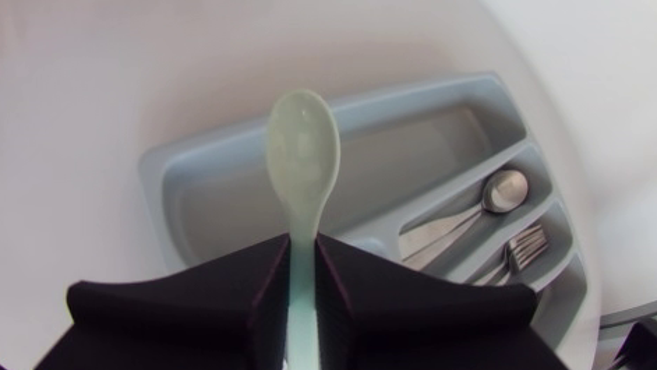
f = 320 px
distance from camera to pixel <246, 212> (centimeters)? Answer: The z-distance from the camera to pixel <246, 212> is 20 cm.
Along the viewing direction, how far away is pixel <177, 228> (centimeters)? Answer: The scene depth at pixel <177, 228> is 17 cm.
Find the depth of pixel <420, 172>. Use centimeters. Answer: In camera coordinates, pixel <420, 172> has a depth of 28 cm.
